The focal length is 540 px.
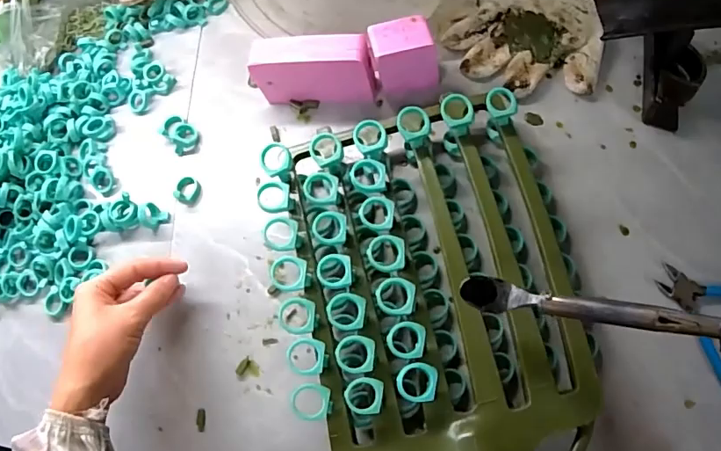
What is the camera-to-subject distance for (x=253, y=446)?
1.367 ft

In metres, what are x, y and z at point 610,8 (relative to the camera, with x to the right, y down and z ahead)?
(0.244, -0.207, 0.448)

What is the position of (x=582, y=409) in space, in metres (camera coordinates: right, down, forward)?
(0.164, 0.127, 0.351)

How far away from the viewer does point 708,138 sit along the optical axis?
45.9 centimetres

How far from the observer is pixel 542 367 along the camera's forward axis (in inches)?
14.31

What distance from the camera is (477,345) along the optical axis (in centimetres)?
38.0

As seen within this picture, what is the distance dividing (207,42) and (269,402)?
408 millimetres

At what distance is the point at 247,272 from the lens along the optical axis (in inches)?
18.78

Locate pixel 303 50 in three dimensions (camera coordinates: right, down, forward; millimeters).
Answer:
(-48, -161, 476)

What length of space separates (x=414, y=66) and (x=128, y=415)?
0.41 m

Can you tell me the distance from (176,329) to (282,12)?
1.048ft

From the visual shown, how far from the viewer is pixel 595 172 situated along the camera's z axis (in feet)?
1.51

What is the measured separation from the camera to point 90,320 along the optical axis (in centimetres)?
37.1

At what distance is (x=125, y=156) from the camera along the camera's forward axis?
543 mm

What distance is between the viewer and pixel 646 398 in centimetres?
38.4
